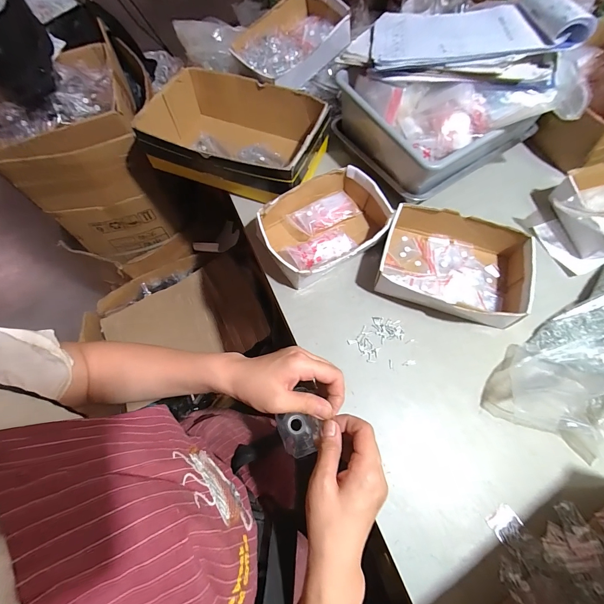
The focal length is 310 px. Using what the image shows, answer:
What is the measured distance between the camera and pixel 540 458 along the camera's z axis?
0.45m

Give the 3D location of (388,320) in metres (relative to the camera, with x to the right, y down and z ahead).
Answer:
(0.152, 0.032, 0.542)

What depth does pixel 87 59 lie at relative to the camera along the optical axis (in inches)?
29.26

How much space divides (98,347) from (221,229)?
82.3 cm

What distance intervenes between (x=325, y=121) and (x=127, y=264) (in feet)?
2.47

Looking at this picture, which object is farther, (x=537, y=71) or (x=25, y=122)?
(x=25, y=122)

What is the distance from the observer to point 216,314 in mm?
1088

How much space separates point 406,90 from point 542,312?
1.517ft

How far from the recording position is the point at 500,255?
590 mm

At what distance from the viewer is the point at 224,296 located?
3.578 ft

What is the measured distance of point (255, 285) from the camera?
1080 mm

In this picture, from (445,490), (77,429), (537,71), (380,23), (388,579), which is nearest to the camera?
(77,429)

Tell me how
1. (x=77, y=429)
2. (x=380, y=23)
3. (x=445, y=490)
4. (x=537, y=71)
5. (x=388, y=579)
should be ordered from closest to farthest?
(x=77, y=429) → (x=445, y=490) → (x=537, y=71) → (x=380, y=23) → (x=388, y=579)

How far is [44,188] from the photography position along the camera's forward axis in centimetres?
74.6

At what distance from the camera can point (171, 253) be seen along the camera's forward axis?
1.05 m

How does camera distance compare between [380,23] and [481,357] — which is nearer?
[481,357]

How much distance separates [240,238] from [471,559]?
1.00 metres

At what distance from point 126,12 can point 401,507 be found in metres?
1.51

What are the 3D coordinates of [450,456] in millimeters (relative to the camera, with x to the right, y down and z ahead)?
(220, 229, 457)

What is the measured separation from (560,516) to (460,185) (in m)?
0.59

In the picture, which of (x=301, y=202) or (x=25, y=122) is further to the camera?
(x=25, y=122)

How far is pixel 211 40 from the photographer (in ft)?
2.26

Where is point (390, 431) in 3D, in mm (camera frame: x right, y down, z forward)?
(135, 197, 470)
